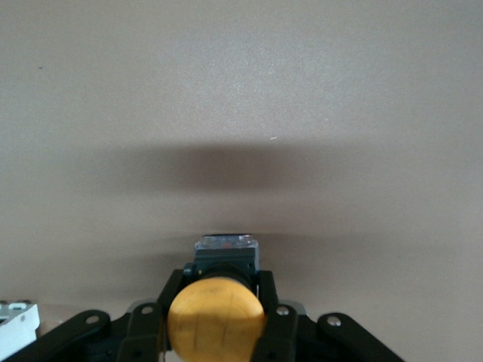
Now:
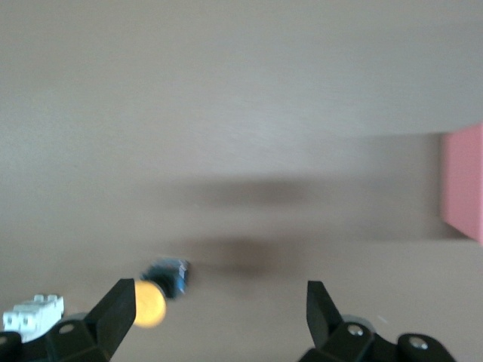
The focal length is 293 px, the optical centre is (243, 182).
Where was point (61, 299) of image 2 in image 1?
[34, 307]
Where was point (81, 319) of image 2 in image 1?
on the gripper
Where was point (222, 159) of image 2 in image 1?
[323, 49]
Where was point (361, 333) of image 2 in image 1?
on the gripper
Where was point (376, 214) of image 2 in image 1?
out of view
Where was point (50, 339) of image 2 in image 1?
on the gripper
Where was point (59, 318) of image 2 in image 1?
[33, 338]
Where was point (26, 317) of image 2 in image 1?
out of view
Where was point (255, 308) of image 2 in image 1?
[367, 309]
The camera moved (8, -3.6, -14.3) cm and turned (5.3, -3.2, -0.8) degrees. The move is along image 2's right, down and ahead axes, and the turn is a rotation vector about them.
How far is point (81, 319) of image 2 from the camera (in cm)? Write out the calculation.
In image 1: it moves with the camera, so can't triangulate
Depth ~ 11.3 cm
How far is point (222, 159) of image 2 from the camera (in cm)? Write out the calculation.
In image 1: (323, 49)
Lens distortion: small
Corrected for the turn = (323, 49) rotated by (-5.3, 3.2, 0.8) degrees = (339, 80)
Disparity in x = 339 - 222 = 117 px
Pixels from centre = 339 - 243 = 96 px
Depth = (focal length * move right - pixels from centre * move ahead) / disparity = (293 * 8 - 96 * (-14.3)) / 117 = (2344 - (-1372.8)) / 117 = 3716.8 / 117 = 31.8 cm
